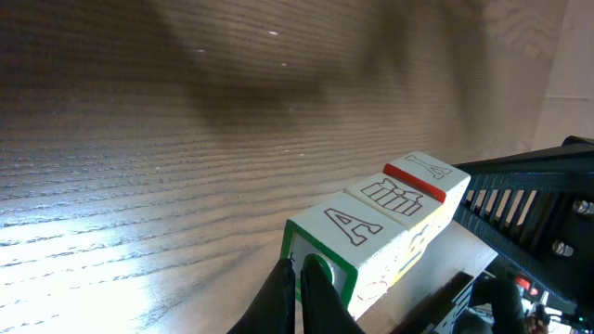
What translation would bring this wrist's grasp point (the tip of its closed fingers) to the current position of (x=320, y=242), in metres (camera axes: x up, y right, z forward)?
(0.012, 0.007, -0.008)

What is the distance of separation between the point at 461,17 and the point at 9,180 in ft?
1.273

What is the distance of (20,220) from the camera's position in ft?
0.363

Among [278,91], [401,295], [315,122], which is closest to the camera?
[278,91]

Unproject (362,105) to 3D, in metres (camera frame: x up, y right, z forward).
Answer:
(0.049, 0.050, 0.236)

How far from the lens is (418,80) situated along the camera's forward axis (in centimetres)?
28.6

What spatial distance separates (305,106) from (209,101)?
67 mm

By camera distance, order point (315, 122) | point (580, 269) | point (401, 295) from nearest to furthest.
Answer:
1. point (580, 269)
2. point (315, 122)
3. point (401, 295)

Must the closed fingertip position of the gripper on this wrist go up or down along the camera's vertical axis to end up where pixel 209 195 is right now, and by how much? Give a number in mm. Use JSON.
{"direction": "up", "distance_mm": 19}

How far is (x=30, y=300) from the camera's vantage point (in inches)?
4.64

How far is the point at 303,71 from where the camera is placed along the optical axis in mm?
187

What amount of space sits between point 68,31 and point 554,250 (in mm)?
219

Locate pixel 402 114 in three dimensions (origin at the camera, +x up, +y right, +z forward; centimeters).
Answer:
(4.9, 9.6, 27.9)

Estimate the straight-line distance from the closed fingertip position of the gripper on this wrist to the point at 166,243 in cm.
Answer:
8.6

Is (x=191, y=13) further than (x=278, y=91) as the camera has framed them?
No

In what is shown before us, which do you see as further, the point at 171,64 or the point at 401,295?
the point at 401,295

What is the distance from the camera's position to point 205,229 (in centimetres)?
16.5

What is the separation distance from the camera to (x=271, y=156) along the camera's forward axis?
0.606ft

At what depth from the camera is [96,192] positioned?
125 mm

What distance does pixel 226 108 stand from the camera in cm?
15.8

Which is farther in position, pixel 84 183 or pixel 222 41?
pixel 222 41

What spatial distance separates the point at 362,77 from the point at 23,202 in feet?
0.681

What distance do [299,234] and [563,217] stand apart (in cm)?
12.7

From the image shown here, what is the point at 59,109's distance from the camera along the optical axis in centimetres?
11.1

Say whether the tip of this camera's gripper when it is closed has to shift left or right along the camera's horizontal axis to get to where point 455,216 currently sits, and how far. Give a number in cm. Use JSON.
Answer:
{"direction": "right", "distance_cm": 8.0}

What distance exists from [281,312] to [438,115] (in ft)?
1.066

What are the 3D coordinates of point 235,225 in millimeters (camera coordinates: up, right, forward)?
(-34, -37, 177)
